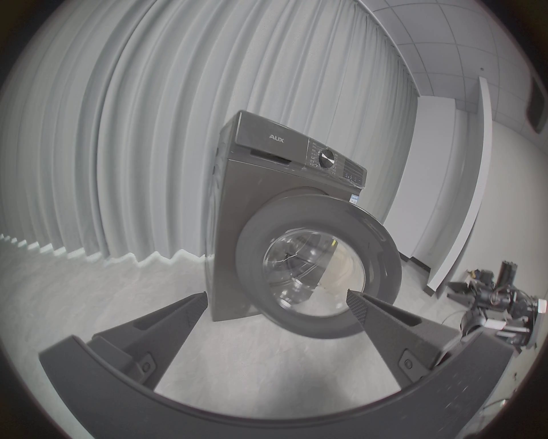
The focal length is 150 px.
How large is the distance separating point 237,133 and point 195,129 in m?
0.55

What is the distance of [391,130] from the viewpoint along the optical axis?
1.36m

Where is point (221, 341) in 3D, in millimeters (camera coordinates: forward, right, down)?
(522, -230, 542)

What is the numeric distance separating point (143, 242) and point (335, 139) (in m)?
1.58

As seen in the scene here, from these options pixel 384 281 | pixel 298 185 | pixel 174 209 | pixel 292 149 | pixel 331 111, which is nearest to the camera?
pixel 384 281

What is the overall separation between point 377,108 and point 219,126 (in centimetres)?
159.6

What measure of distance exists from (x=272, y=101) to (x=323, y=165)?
665 millimetres

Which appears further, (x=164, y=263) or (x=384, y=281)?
(x=164, y=263)

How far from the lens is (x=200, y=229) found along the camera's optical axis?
0.88 m

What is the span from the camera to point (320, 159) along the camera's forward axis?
1.424 ft

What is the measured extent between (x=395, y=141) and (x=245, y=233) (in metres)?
2.30

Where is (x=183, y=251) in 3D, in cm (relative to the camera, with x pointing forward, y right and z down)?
(94.0, -63.4, 23.0)

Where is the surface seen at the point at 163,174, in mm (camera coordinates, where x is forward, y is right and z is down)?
(658, -579, -235)

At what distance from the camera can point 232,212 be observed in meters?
0.40

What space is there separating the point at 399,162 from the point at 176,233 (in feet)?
9.47

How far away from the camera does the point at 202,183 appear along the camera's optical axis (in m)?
0.77

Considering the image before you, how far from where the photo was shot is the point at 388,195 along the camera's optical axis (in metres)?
1.96

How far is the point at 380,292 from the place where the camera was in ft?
0.97

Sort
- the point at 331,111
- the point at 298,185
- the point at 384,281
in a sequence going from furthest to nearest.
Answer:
1. the point at 331,111
2. the point at 298,185
3. the point at 384,281

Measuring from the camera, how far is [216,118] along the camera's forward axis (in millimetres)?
655

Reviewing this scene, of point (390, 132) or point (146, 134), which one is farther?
point (390, 132)

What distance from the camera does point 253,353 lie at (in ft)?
1.66

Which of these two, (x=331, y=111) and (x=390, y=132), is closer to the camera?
(x=331, y=111)
